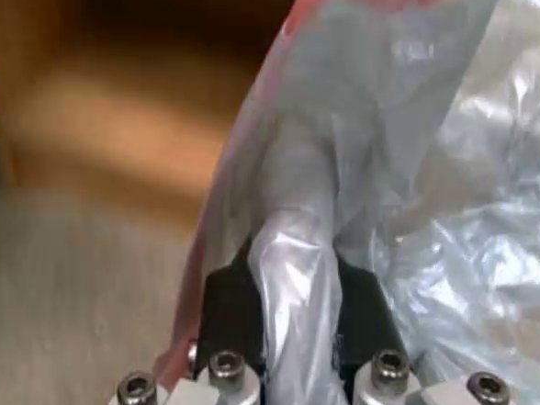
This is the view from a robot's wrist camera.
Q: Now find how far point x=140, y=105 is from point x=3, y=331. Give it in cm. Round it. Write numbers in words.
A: Twenty-two centimetres.
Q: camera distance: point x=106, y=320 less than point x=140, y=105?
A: Yes.
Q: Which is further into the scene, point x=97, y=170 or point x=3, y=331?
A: Point x=97, y=170.
